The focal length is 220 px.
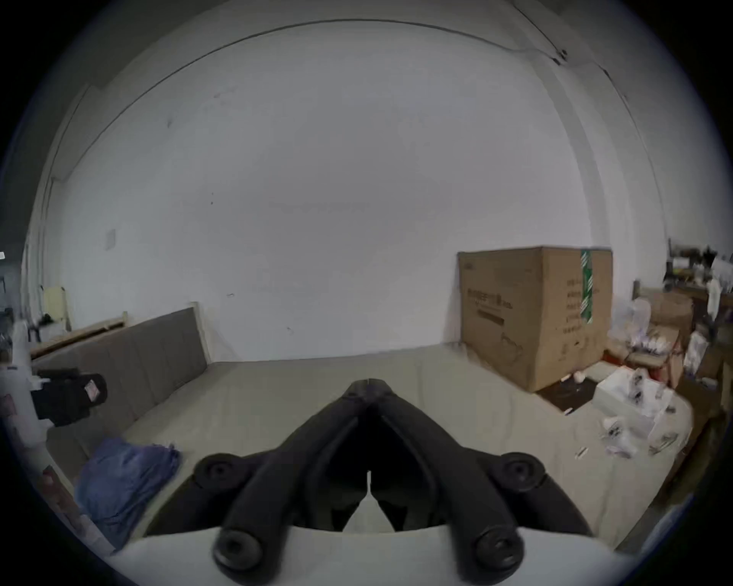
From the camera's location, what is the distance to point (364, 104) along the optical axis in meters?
0.945

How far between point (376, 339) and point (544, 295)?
82.4 cm

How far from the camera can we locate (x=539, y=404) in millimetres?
479

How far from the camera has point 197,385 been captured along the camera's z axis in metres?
0.770

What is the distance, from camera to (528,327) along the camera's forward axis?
0.580 metres

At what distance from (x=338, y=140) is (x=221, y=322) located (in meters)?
1.212

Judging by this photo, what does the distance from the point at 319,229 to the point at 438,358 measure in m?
0.859

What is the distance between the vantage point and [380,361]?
99.9cm

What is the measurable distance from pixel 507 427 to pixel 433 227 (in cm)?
95.1

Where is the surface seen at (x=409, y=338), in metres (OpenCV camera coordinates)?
(0.230, 0.247, 1.140)

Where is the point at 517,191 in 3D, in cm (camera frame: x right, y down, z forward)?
(95.8, -64.4, 105.4)

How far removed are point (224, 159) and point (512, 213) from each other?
5.781 feet

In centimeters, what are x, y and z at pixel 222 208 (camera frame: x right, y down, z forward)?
(-81.1, -48.1, 98.5)

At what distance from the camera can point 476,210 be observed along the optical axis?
1.065 metres

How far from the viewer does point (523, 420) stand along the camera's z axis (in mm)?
439

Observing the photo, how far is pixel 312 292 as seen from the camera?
1079 millimetres

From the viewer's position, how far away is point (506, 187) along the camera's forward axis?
1.049 meters

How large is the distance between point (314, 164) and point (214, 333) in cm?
112.0
